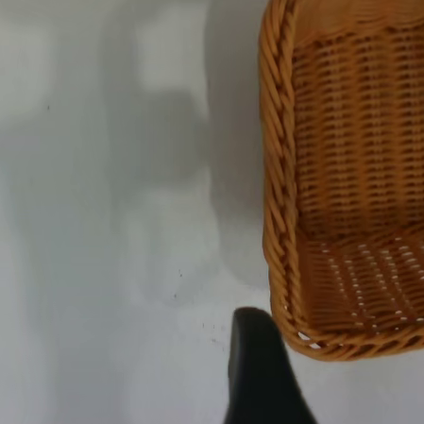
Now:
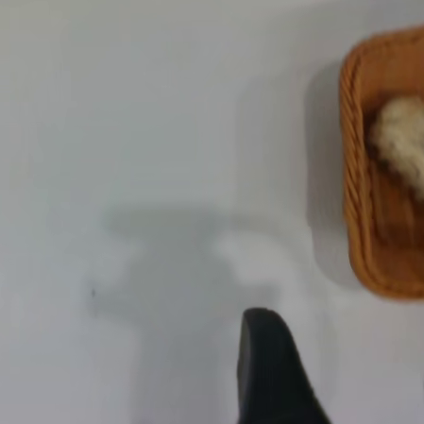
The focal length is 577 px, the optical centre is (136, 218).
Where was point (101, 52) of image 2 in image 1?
out of view
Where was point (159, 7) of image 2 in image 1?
out of view
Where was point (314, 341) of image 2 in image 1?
[220, 349]
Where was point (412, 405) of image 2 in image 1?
[330, 405]
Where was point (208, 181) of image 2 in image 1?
[72, 159]
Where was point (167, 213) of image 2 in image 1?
[18, 208]
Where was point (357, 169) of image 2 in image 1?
[283, 182]
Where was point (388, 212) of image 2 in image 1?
[314, 193]
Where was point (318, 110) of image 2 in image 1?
[223, 44]
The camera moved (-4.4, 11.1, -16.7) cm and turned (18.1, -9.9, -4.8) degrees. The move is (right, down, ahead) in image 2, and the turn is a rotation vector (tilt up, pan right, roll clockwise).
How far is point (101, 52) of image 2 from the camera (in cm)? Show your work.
In image 1: out of view, so can't triangulate
Depth by eye ≈ 54.6 cm
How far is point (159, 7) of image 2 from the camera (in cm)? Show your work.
In image 1: out of view, so can't triangulate
Depth by eye ≈ 54.2 cm
